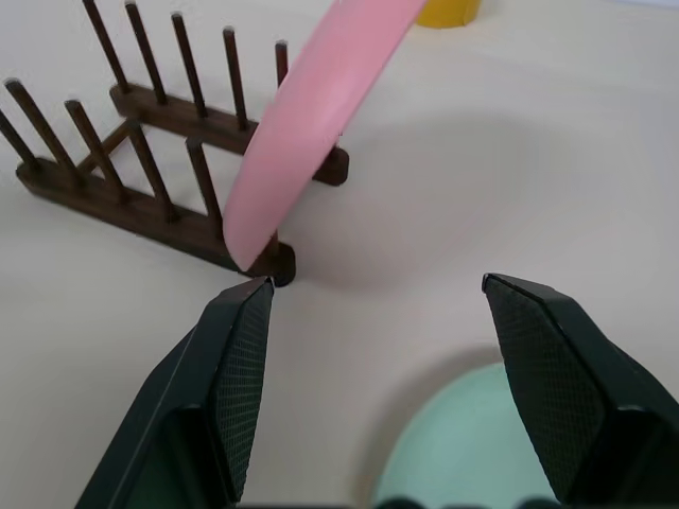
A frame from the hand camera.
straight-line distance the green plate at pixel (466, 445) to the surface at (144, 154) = 23.9 centimetres
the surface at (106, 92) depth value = 35.5 centimetres
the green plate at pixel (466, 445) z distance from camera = 22.0 centimetres
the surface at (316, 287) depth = 26.8 centimetres
